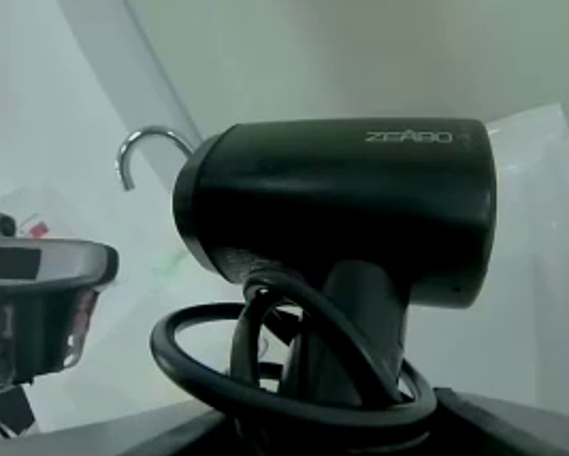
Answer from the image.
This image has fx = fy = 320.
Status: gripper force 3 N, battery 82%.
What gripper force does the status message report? The reported gripper force is 3 N.
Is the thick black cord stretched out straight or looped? Looped in coils
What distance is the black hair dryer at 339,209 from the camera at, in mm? 103 millimetres
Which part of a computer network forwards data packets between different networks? A router
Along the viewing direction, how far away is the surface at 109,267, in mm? 206 millimetres
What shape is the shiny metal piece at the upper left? A curved hook
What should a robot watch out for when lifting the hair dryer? Snagging its loose cord
